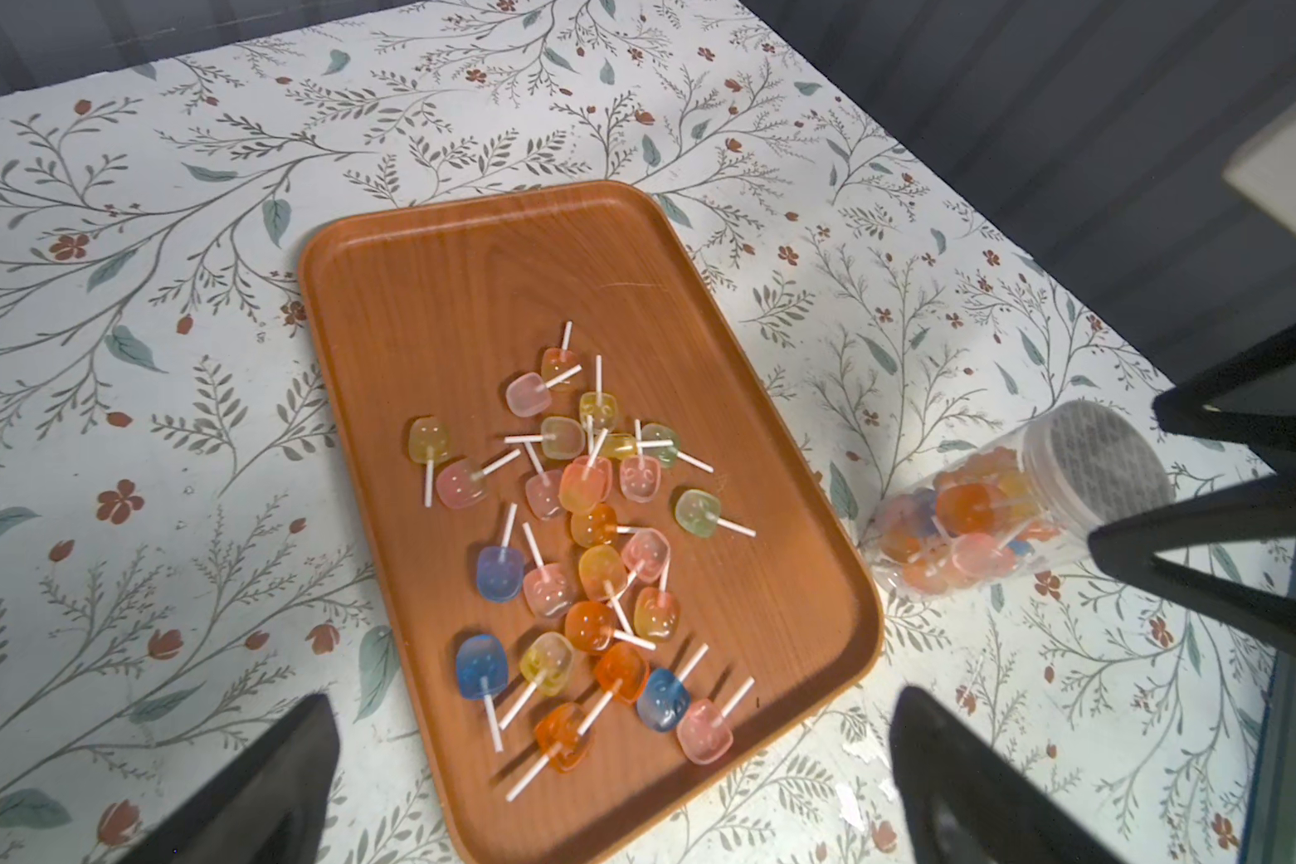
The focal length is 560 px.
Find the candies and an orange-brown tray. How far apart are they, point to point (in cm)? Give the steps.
Candies: pixel (591, 540), depth ≈ 26.9 cm
Orange-brown tray: pixel (470, 291), depth ≈ 31.8 cm
Gap in the image plane ≈ 14.0 cm
Depth gap = 31.8 - 26.9 = 4.9 cm
Straight-line distance = √(gap in the image plane² + depth gap²) = √(14.0² + 4.9²) = 14.8 cm
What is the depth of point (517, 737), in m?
0.229
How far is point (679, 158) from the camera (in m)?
0.423
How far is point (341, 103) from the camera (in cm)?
36.0
